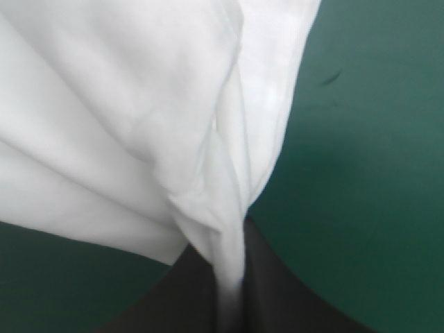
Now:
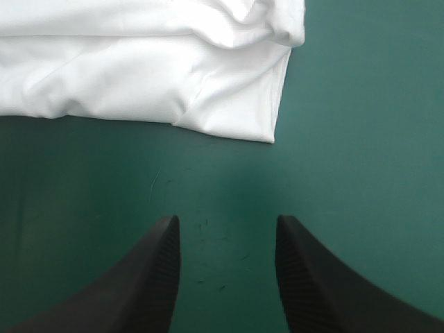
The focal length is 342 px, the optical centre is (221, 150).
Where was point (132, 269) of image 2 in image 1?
on the gripper
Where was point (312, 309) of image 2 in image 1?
on the gripper
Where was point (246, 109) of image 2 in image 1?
out of view
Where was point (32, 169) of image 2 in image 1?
out of view
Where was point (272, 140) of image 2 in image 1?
out of view
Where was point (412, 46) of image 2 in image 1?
out of view
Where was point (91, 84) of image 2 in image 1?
out of view
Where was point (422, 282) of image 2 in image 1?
out of view
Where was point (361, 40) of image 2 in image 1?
out of view
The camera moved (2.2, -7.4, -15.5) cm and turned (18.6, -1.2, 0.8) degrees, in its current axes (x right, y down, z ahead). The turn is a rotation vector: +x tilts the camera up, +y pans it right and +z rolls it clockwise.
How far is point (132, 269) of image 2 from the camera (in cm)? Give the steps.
Same point in image 1: it moves with the camera, so can't triangulate
Depth by eye ≈ 8.4 cm
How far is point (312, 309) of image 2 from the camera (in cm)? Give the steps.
Same point in image 1: it moves with the camera, so can't triangulate
Depth by eye ≈ 7.8 cm
